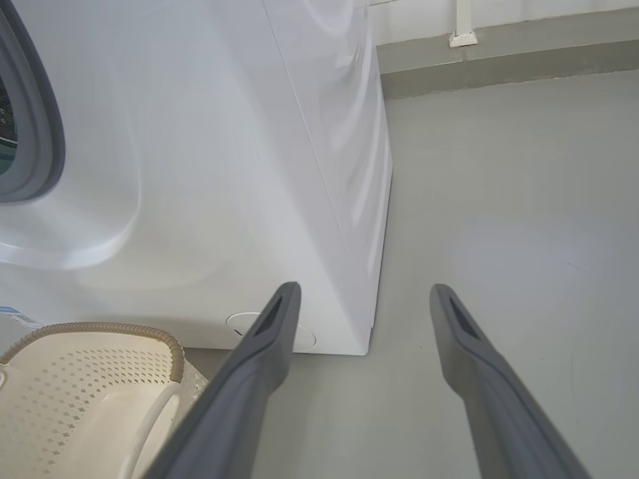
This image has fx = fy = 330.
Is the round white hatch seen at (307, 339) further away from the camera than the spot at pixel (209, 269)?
yes
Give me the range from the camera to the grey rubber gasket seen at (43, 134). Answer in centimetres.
24.1
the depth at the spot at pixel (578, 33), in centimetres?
68.8
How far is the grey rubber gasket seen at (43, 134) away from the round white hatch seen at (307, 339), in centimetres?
29.6
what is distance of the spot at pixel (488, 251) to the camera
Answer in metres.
0.454
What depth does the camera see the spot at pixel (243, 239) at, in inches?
10.0
